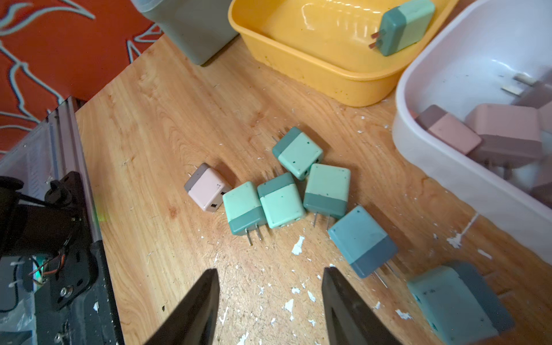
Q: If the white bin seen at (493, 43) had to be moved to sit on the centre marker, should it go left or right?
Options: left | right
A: left
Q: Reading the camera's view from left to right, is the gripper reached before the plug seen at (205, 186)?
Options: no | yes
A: no
